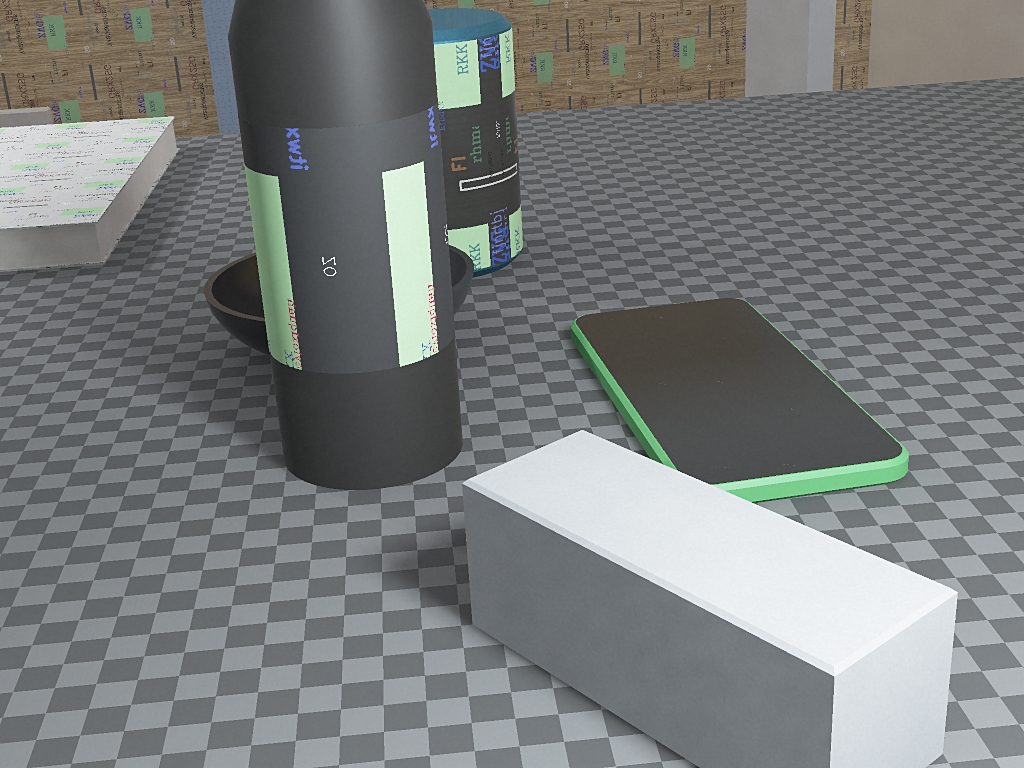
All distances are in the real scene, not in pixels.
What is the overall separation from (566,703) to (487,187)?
31.8 centimetres

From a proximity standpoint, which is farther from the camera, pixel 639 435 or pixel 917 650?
pixel 639 435

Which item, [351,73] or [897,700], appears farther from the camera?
[351,73]

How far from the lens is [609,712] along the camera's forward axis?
1.038ft

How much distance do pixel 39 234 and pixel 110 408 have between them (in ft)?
0.628

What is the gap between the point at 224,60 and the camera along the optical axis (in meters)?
3.122

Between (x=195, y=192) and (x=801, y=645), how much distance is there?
1.914 feet

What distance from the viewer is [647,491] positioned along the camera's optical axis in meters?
0.323

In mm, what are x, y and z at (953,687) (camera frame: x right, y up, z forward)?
(104, -72, 318)

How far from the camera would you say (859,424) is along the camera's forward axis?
43.2 cm

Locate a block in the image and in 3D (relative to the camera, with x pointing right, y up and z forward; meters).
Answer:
[707,613], at (0.040, -0.047, 0.278)

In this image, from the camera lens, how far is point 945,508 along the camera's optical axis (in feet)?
1.300

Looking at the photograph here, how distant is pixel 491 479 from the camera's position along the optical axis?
0.333m

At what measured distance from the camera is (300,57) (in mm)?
372

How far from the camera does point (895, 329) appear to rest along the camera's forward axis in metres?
0.526

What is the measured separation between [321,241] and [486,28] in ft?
0.703

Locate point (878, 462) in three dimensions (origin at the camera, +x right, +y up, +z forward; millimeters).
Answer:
(111, -24, 408)
